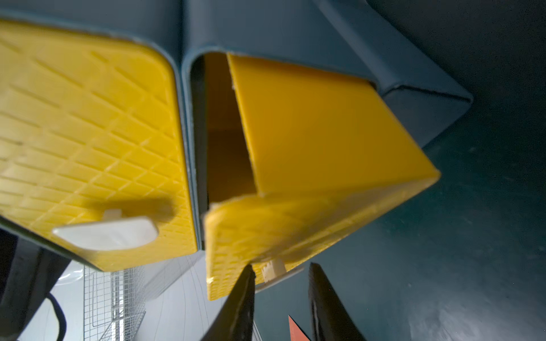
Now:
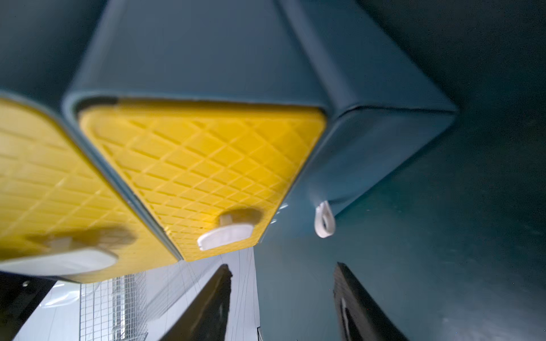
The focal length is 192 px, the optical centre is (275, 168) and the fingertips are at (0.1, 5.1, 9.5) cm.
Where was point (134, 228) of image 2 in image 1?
[178, 203]
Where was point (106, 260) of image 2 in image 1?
[149, 234]
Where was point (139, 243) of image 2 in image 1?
[174, 223]
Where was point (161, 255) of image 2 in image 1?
[186, 241]
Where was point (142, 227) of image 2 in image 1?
[186, 202]
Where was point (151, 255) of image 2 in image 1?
[177, 241]
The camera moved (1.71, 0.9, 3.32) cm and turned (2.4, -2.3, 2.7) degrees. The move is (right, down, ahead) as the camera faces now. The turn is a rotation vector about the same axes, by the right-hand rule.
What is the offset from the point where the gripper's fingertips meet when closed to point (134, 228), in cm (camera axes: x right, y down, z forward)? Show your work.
In image 1: (178, 203)
Lens distortion: small
With the camera's turn undone = (178, 203) rotated by (-2.4, 2.3, -2.7) degrees = (189, 215)
Parallax in x = 189 - 134 = 55 px
Pixels from centre = 189 - 275 = -86 px
Depth = (focal length × move right - pixels from centre × move ahead) / parallax = (192 × 1.71 - (-86) × 3.32) / 55 = (328.32 - (-285.52)) / 55 = 613.84 / 55 = 11.2 cm
Right of the camera ≈ -8.3 cm
Down from the camera ≈ 3.3 cm
Offset = (right, down, depth) - fingertips = (-8.3, 3.3, 11.2) - (0.1, 5.1, 9.5) = (-8.4, -1.8, 1.7) cm
Would closing now pinch that exact spot? no
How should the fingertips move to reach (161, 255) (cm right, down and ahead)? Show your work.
In image 1: (186, 241)
Lens distortion: small
With the camera's turn undone = (186, 241) rotated by (-2.4, 2.3, -2.7) degrees = (197, 253)
Parallax in x = 197 - 161 = 36 px
Pixels from centre = 197 - 275 = -78 px
Depth = (focal length × move right - pixels from centre × move ahead) / parallax = (192 × 1.71 - (-78) × 3.32) / 36 = (328.32 - (-258.96)) / 36 = 587.28 / 36 = 16.3 cm
Right of the camera ≈ -9.7 cm
Down from the camera ≈ 6.9 cm
Offset = (right, down, depth) - fingertips = (-9.7, 6.9, 16.3) - (0.1, 5.1, 9.5) = (-9.8, 1.8, 6.8) cm
Would closing now pinch that exact spot? no
